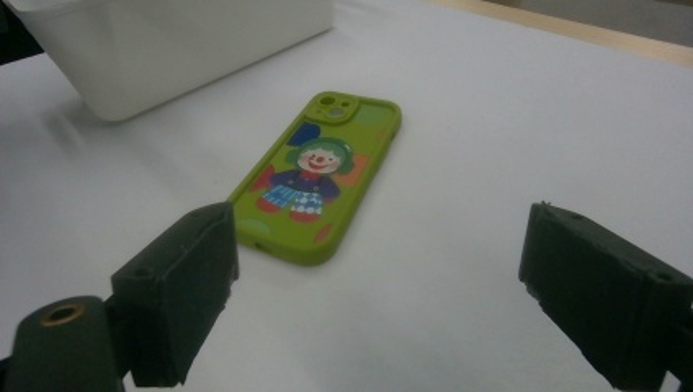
Q: Check whether the distance from the camera to the tray at [180, 41] is below 60 cm.
A: Yes.
Q: How far off is the phone at [316, 175] from whoever took this picture? Answer in cm. Digits only.
A: 23.2
Q: How far back is pixel [156, 71] relative to pixel [487, 320], as seen by the camera? Answer in cm. Digits only.
A: 12.5
